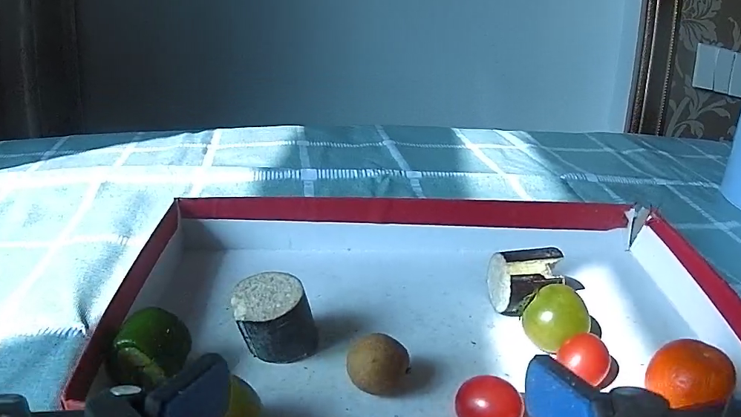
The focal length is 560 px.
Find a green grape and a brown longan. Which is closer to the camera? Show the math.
Green grape: at (555, 314), depth ≈ 25.4 cm
Brown longan: at (378, 363), depth ≈ 22.6 cm
Compare the depths: 22.6 < 25.4
Closer to the camera: brown longan
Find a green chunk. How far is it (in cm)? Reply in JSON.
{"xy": [151, 348], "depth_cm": 21.0}
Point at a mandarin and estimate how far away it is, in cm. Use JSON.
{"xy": [689, 373], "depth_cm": 21.0}
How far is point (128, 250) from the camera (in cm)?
33.3
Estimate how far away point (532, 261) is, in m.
0.286
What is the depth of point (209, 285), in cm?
30.3
